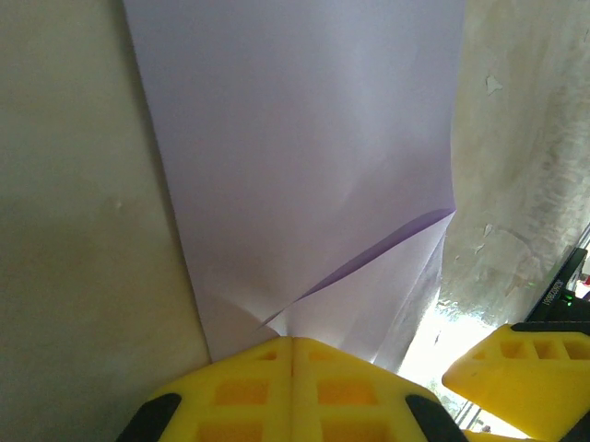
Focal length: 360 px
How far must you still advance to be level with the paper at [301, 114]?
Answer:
I'd say 8mm.
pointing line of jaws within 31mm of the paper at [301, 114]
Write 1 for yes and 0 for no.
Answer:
0
